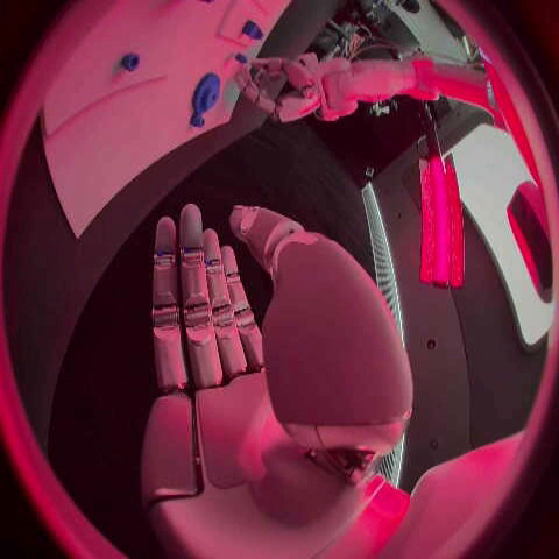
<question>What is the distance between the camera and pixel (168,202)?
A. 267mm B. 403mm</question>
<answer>A</answer>
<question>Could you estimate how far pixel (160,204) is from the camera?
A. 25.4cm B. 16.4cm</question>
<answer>A</answer>
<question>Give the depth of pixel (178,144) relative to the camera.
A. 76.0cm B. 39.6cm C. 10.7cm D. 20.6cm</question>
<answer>D</answer>
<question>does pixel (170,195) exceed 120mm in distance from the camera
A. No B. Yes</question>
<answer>B</answer>
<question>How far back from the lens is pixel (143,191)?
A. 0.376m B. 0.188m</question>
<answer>B</answer>
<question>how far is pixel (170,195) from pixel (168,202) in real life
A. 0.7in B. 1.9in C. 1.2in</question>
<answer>A</answer>
